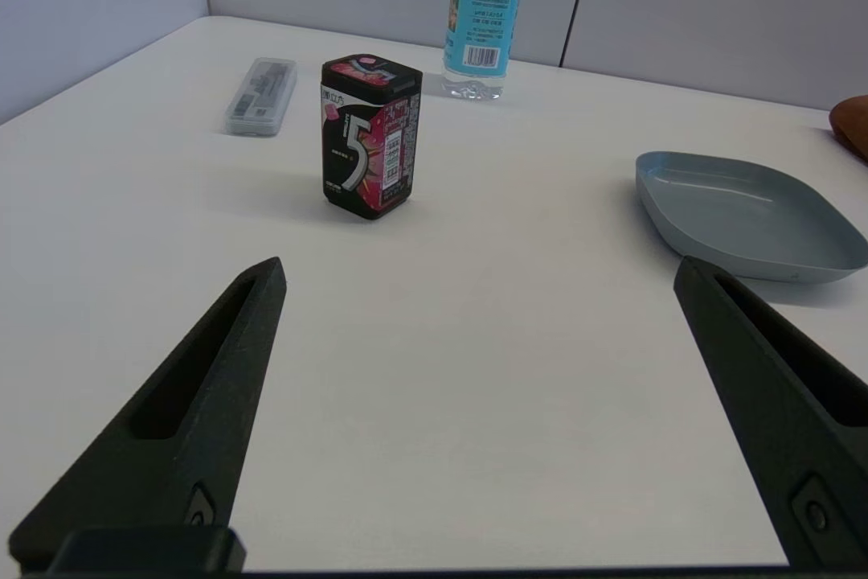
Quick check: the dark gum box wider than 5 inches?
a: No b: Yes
a: No
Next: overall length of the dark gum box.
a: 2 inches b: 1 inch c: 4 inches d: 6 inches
c: 4 inches
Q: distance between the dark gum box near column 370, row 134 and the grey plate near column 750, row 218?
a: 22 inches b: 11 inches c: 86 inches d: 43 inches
b: 11 inches
